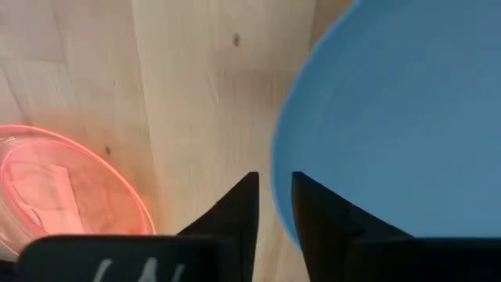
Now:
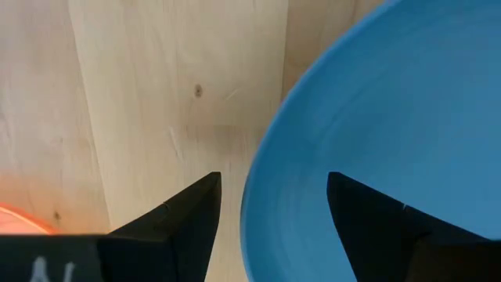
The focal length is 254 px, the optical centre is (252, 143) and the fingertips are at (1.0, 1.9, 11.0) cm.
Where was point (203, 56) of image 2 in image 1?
[244, 9]
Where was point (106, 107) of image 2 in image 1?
[155, 55]
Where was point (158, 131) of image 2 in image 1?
[199, 77]
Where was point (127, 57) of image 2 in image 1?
[176, 8]
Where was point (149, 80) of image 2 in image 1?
[194, 29]
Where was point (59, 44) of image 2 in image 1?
out of view
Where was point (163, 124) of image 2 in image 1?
[203, 70]
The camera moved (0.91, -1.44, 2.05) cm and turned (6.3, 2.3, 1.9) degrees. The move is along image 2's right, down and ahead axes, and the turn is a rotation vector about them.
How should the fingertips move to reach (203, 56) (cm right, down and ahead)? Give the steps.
Match in image 1: (244, 9)
Lens distortion: small
Without the rotation = (244, 9) rotated by (-6.3, -2.3, -1.9) degrees = (231, 43)
Parallax in x = 231 − 203 = 28 px
Pixels from centre = 231 − 252 = -21 px
Depth = (focal length × move right − pixels from centre × move ahead) ÷ parallax = (254 × 0.91 − (-21) × 2.05) ÷ 28 = (231.14 − (-43.05)) ÷ 28 = 274.19 ÷ 28 = 9.8 cm
Right of the camera = (x − centre x) × depth ÷ focal length = (203 − 252) × 9.8 ÷ 254 = -1.9 cm
Down from the camera = (y − centre y) × depth ÷ focal length = (56 − 143) × 9.8 ÷ 254 = -3.4 cm
From the fingertips = (right, down, depth) − fingertips = (-1.9, -3.4, 9.8) − (1.0, 1.9, 11.0) = (-2.9, -5.3, -1.2) cm
Would closing now pinch that exact spot? no
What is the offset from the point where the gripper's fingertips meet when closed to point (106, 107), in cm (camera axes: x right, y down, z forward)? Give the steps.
Match in image 1: (155, 55)
Lens distortion: small
Without the rotation = (155, 55) rotated by (-6.3, -2.3, -1.9) degrees = (144, 87)
Parallax in x = 144 − 106 = 38 px
Pixels from centre = 144 − 252 = -108 px
Depth = (focal length × move right − pixels from centre × move ahead) ÷ parallax = (254 × 0.91 − (-108) × 2.05) ÷ 38 = (231.14 − (-221.4)) ÷ 38 = 452.54 ÷ 38 = 11.9 cm
Right of the camera = (x − centre x) × depth ÷ focal length = (106 − 252) × 11.9 ÷ 254 = -6.8 cm
Down from the camera = (y − centre y) × depth ÷ focal length = (107 − 143) × 11.9 ÷ 254 = -1.7 cm
From the fingertips = (right, down, depth) − fingertips = (-6.8, -1.7, 11.9) − (1.0, 1.9, 11.0) = (-7.8, -3.6, 0.9) cm
Would closing now pinch that exact spot? no
